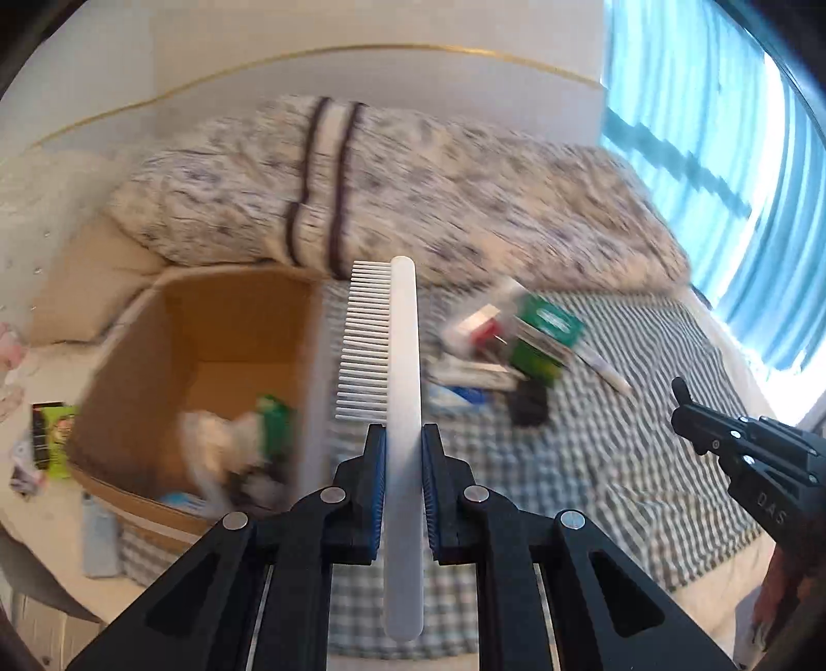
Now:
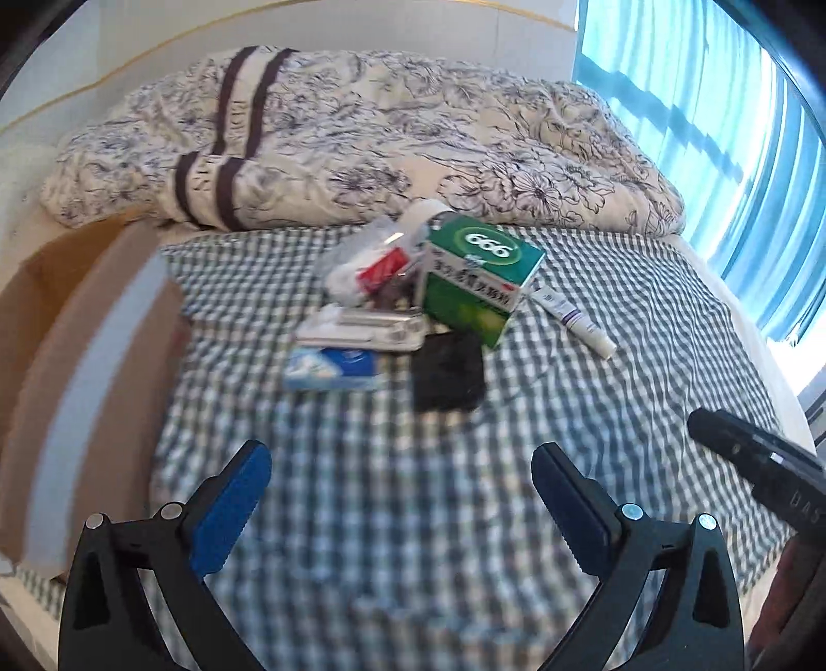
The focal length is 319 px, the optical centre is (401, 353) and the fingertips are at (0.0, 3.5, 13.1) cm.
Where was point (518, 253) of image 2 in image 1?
[570, 326]
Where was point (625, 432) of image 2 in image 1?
[635, 441]
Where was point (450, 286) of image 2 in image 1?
[528, 347]
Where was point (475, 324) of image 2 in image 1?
[542, 371]
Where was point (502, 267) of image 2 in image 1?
[563, 337]
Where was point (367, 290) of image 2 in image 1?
[476, 348]
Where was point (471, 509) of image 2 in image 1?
[547, 483]
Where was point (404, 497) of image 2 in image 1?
[510, 477]
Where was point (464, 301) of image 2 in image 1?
[536, 357]
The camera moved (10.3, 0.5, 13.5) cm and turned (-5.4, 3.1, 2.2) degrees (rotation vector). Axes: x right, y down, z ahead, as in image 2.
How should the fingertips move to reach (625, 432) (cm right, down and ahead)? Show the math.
Same point in image 1: (635, 441)
Lens distortion: too large to triangulate
Estimated depth ≈ 22.1 cm
Right of the camera ≈ 19.6 cm
Down from the camera ≈ 6.9 cm
Offset = (right, down, depth) - fingertips = (19.6, 6.9, 22.1) - (0.0, 3.5, 13.1) = (19.6, 3.4, 9.0) cm
Between the fingers? no
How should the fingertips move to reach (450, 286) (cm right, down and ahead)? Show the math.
Same point in image 1: (528, 347)
Lens distortion: too large to triangulate
Estimated depth ≈ 26.5 cm
Right of the camera ≈ 4.2 cm
Down from the camera ≈ -5.7 cm
Offset = (right, down, depth) - fingertips = (4.2, -5.7, 26.5) - (0.0, 3.5, 13.1) = (4.2, -9.2, 13.4) cm
Between the fingers? no
